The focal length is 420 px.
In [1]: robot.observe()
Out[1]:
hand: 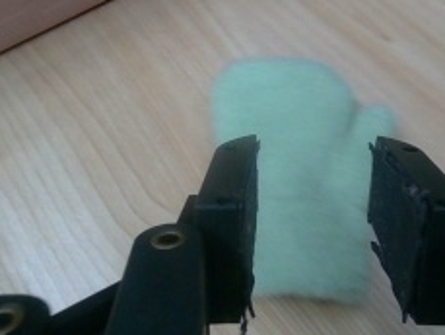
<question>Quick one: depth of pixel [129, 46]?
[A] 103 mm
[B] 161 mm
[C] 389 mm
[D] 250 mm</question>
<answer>D</answer>
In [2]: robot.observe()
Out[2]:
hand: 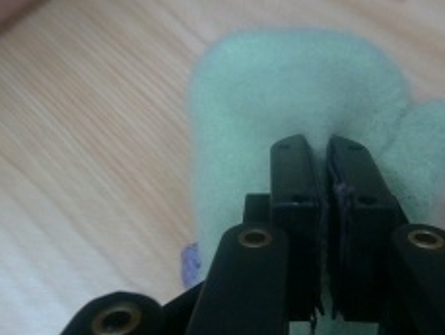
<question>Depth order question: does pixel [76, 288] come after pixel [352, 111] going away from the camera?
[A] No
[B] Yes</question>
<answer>B</answer>
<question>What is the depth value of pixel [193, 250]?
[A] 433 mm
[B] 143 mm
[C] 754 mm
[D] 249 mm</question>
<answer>B</answer>
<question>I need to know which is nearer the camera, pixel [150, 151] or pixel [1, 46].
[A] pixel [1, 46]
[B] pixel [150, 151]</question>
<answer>B</answer>
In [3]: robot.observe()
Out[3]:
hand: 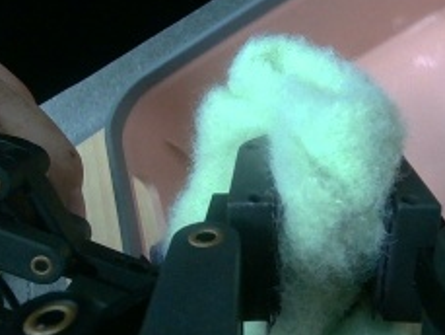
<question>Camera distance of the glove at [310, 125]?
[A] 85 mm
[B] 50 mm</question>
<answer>A</answer>
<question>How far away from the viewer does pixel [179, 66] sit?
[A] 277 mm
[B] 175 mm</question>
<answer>A</answer>
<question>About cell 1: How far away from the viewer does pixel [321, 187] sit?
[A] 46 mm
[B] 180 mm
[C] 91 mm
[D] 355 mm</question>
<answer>B</answer>
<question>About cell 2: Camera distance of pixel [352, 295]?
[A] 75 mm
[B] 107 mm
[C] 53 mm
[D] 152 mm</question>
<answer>A</answer>
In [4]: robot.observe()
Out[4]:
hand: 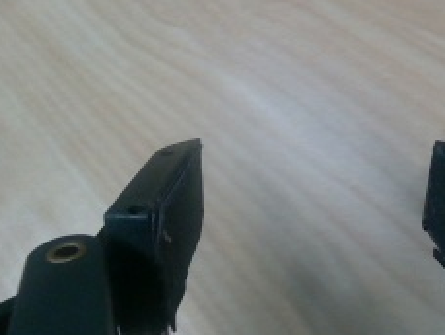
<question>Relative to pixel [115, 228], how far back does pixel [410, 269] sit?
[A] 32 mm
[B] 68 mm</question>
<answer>B</answer>
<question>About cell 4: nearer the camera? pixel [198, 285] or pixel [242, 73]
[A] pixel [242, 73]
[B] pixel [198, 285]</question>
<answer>B</answer>
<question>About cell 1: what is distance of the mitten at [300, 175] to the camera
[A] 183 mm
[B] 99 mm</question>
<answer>A</answer>
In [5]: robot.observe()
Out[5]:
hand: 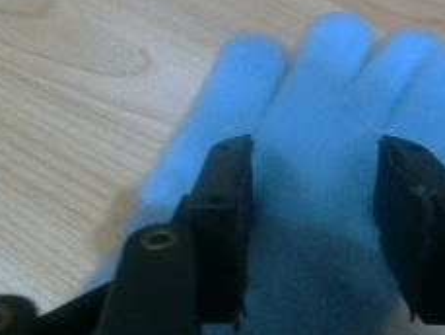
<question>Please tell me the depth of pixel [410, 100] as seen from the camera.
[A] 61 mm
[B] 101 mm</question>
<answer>B</answer>
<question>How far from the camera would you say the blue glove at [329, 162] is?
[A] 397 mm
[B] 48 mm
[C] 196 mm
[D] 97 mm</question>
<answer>D</answer>
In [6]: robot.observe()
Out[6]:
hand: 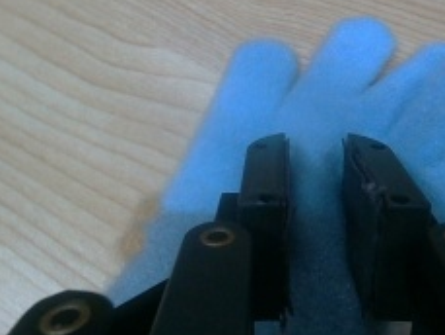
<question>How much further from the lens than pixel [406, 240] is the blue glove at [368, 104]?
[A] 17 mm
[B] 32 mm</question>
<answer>B</answer>
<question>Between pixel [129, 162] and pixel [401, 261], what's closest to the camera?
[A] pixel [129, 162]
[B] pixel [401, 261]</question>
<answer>B</answer>
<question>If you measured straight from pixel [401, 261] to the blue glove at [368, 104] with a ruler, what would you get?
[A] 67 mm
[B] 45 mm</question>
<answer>B</answer>
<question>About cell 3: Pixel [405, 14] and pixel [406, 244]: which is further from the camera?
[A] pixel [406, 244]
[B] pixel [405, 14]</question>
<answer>B</answer>
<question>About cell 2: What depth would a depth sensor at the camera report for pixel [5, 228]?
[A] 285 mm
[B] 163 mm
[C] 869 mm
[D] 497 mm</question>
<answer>B</answer>
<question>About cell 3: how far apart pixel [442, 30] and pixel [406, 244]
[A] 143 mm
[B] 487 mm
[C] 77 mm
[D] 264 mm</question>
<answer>D</answer>
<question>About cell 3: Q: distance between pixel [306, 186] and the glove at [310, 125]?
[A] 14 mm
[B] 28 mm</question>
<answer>A</answer>
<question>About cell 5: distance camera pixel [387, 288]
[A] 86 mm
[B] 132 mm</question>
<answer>A</answer>
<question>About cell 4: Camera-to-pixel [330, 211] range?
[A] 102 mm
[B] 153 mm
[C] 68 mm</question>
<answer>B</answer>
